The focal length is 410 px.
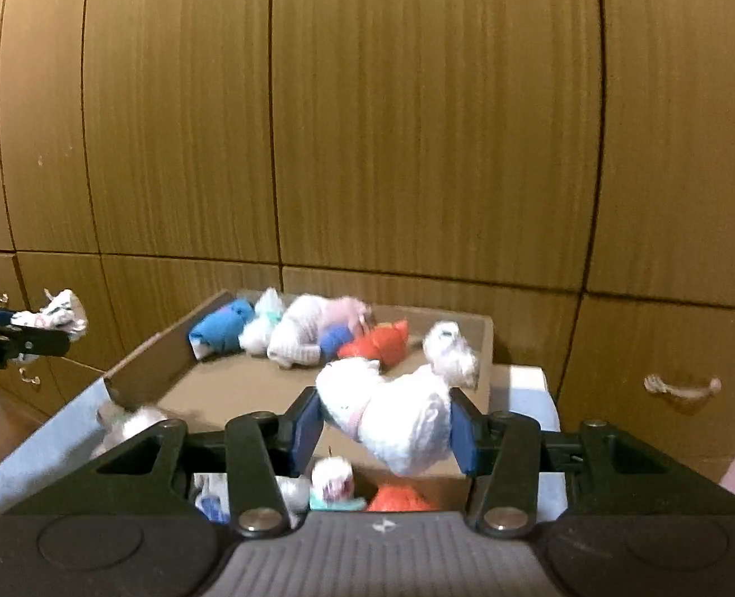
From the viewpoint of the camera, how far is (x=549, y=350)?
1.279ft

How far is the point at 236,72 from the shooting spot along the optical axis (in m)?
0.364

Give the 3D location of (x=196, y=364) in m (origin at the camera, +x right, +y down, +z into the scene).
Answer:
(-0.173, 0.067, 0.391)

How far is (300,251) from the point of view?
16.60 inches

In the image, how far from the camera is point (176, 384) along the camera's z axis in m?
0.362

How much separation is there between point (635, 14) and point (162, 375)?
1.819ft

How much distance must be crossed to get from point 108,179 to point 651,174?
24.62 inches

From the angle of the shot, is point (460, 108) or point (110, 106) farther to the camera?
point (110, 106)

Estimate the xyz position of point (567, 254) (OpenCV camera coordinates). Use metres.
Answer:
(0.185, -0.041, 0.350)

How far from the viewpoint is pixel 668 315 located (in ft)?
1.119

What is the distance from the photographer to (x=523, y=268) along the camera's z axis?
1.202ft

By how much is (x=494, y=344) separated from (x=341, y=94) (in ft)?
0.937

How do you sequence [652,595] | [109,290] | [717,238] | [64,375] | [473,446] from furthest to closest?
[64,375] > [109,290] > [717,238] > [473,446] > [652,595]

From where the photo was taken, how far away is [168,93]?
0.390 m

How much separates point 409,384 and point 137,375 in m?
0.300

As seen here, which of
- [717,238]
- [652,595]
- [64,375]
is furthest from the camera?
[64,375]

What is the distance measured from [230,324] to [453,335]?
21.7 cm

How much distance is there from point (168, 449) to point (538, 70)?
37.0cm

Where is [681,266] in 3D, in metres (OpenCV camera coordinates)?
(0.308, -0.031, 0.320)

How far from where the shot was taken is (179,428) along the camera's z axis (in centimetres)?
8.4

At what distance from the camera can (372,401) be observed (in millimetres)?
119

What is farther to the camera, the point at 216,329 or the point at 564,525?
the point at 216,329

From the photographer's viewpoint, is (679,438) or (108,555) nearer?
(108,555)
